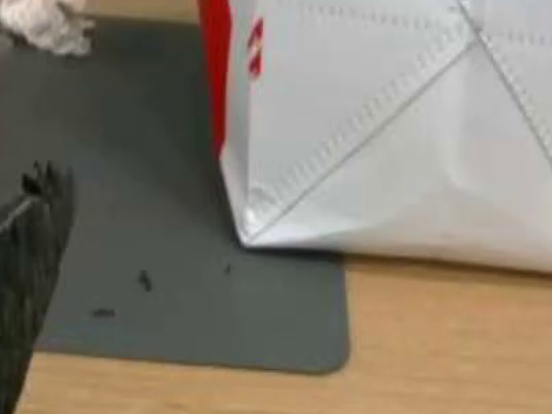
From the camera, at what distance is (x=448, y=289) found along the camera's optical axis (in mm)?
339

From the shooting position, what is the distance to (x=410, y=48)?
309 mm

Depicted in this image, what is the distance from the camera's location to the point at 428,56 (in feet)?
1.016

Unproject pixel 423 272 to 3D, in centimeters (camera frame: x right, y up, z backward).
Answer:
(7.8, -2.6, -34.7)

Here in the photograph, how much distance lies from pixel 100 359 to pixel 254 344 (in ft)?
0.215

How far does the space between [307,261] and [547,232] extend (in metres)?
0.123

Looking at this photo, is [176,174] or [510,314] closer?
[510,314]

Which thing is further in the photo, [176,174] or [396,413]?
[176,174]

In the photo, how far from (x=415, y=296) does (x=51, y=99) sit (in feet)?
0.935

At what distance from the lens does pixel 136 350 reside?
0.288 meters

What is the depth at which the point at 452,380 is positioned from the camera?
29.2cm

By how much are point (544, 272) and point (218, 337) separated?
0.177m

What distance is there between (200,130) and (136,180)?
0.236ft

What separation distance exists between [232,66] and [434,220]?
11.8cm

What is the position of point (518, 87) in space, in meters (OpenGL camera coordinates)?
(0.115, 0.043, -0.311)

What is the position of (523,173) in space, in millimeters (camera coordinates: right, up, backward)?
(123, 12, -325)

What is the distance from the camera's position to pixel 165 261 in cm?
33.7

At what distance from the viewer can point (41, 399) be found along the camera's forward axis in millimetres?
265

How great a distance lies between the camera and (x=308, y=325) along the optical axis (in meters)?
0.308

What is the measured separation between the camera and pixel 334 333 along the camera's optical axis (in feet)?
1.005
